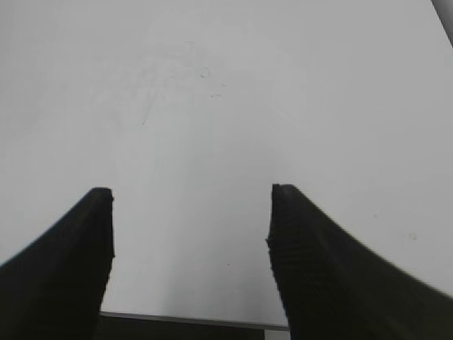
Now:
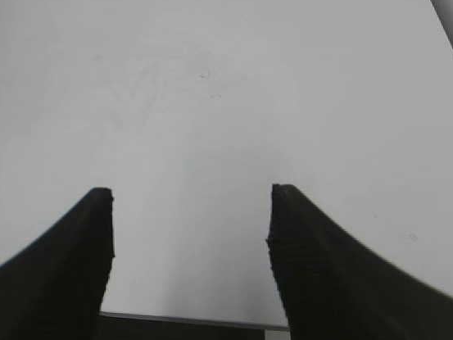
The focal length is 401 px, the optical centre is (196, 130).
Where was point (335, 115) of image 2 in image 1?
[335, 114]
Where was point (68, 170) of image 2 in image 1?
[68, 171]
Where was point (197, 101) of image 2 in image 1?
[197, 101]
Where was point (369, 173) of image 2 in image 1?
[369, 173]
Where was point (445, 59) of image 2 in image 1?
[445, 58]
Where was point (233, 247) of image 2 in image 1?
[233, 247]
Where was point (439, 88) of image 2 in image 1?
[439, 87]
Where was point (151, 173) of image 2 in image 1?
[152, 173]
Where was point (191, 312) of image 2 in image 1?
[191, 312]
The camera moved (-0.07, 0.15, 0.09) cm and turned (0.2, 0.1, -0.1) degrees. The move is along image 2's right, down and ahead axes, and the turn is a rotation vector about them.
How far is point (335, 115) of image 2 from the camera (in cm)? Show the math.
Match in image 1: (335, 114)
Lens distortion: small
With the camera's turn undone = (335, 114) rotated by (-0.2, -0.1, 0.1) degrees = (334, 116)
Shift in x = 334 - 335 = -1 px, too small to triangulate
Depth ≈ 45.2 cm
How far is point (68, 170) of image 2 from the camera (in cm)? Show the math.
Match in image 1: (68, 171)
Lens distortion: small
With the camera's turn undone = (68, 171) rotated by (-0.2, -0.1, 0.1) degrees = (67, 172)
Shift in y = 172 - 170 = 2 px, too small to triangulate
Depth ≈ 39.8 cm
